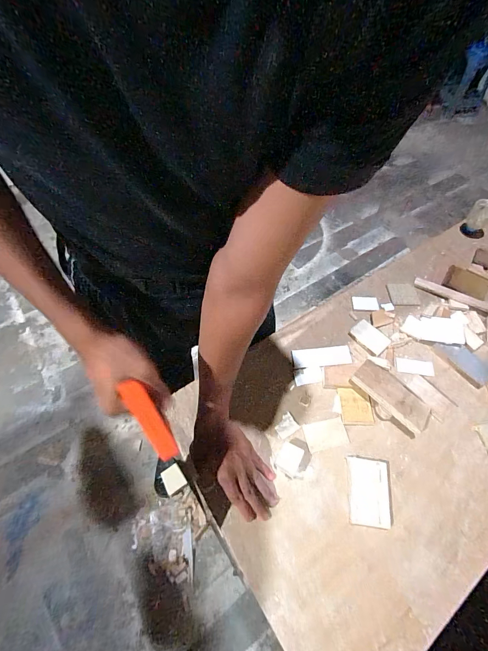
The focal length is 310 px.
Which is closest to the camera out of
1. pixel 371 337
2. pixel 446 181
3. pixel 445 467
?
pixel 445 467

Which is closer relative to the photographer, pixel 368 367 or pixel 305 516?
pixel 305 516

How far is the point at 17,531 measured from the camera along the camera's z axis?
113.4 cm

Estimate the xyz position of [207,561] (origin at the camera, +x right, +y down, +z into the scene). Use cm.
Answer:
(-11.1, 80.4, 107.1)

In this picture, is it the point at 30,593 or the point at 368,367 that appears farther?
the point at 30,593

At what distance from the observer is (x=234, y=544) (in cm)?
48.0

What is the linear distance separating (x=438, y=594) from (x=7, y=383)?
5.366ft

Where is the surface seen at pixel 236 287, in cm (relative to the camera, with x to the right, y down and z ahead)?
(-0.5, -4.1, 33.8)

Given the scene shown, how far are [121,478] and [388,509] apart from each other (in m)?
1.071

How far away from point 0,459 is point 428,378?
1501mm

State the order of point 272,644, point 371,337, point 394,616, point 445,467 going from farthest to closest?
point 272,644, point 371,337, point 445,467, point 394,616

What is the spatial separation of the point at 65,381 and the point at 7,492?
42.9 cm

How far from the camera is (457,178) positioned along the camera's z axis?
2.125 m

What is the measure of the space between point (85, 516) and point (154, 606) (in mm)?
386

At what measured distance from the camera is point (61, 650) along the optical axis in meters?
0.972

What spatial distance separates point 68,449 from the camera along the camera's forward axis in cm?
130.1

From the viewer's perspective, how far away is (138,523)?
1148 millimetres

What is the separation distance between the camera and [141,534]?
1125 mm

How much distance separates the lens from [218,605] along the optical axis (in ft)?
3.316

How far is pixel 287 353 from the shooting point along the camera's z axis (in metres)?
0.649

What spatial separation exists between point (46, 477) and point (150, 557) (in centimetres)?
50.0

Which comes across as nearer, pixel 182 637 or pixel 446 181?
pixel 182 637

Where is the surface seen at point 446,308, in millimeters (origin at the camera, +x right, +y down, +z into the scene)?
(483, -41, 688)
